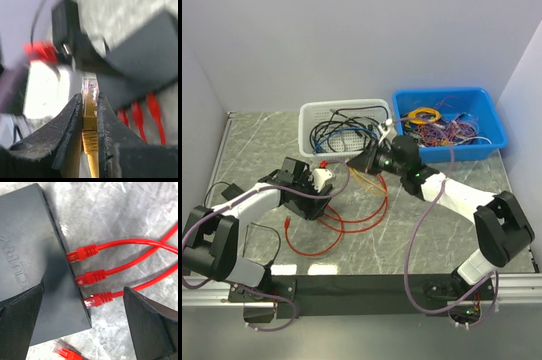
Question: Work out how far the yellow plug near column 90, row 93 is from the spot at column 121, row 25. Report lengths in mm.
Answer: 322 mm

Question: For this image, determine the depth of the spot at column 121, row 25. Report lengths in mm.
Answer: 435 mm

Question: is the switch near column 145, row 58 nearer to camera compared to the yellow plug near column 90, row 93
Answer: No

